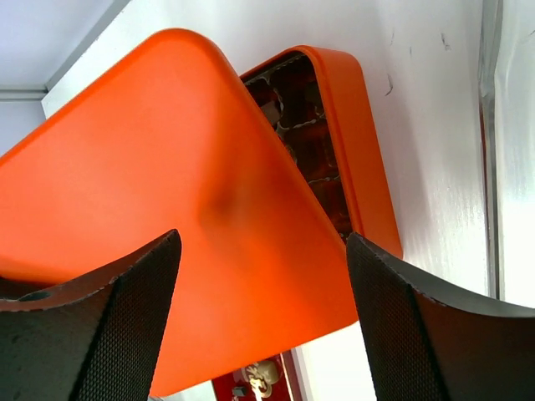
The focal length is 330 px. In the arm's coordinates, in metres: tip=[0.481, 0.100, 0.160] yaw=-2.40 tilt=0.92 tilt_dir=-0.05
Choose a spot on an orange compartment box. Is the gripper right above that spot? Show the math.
Orange compartment box: at (165, 145)
Where the gripper would land: (281, 231)
Gap right in the image ≈ -0.038 m
Gap up in the image ≈ 0.042 m
Image right, in the arm's axes = (cos(yaw), sin(yaw)) = (cos(-2.40), sin(-2.40)) = (-0.737, -0.675)
Image up, in the arm's axes = (-sin(yaw), cos(yaw)) = (0.675, -0.737)
Move = gap right × image right + gap up × image up = -0.038 × (-0.737, -0.675) + 0.042 × (0.675, -0.737) = (0.056, -0.005) m
Goal = tip + move = (0.481, 0.100) + (0.056, -0.005) = (0.537, 0.095) m
Length of the move = √(0.056² + (-0.005)²) = 0.056 m
Lined up (within 0.02 m)? 0.056 ≥ 0.02, so no
